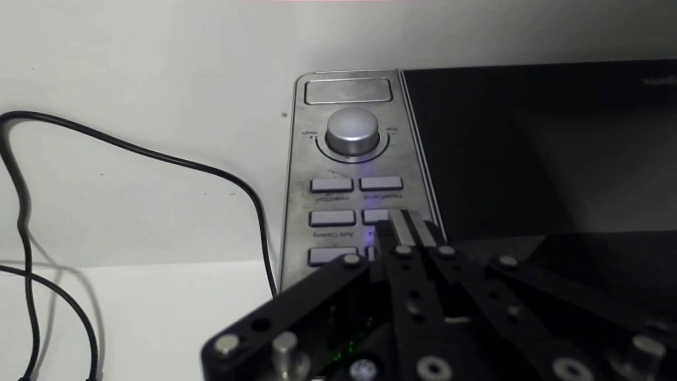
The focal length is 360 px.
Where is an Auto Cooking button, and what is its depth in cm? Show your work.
Location: (332, 218)
Edges: (309, 219), (355, 218)
Size in the image = √((355 − 309)² + (219 − 218)²) = 46 px
Real size ≈ 2.3 cm
Distance from the camera = focal length × real size / size in the image = 360 × 2.3 / 46 = 18.0 cm
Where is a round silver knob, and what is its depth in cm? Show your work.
Location: (353, 129)
Edges: (326, 131), (378, 131)
Size in the image = 378 − 326 = 52 px
Real size ≈ 3.0 cm
Distance from the camera = focal length × real size / size in the image = 360 × 3.0 / 52 = 20.8 cm
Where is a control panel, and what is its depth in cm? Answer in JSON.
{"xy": [301, 174], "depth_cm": 20.3}
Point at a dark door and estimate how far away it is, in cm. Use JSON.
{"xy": [528, 153], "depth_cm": 21.1}
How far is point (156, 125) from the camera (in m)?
0.321
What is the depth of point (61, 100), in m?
0.300
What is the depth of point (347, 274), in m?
0.113
